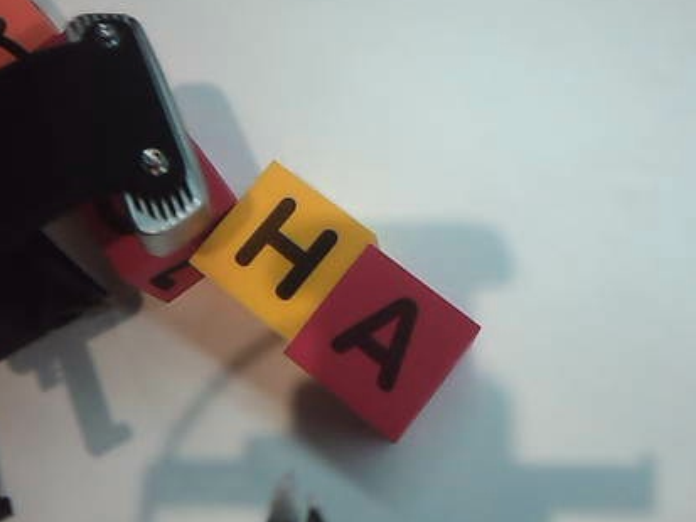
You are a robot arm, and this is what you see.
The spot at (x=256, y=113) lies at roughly 35 cm from the camera.
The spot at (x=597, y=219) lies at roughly 32 cm from the camera.
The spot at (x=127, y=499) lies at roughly 32 cm from the camera.
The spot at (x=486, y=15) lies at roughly 35 cm from the camera.
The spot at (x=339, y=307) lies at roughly 28 cm from the camera.
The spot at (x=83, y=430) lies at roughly 33 cm from the camera.
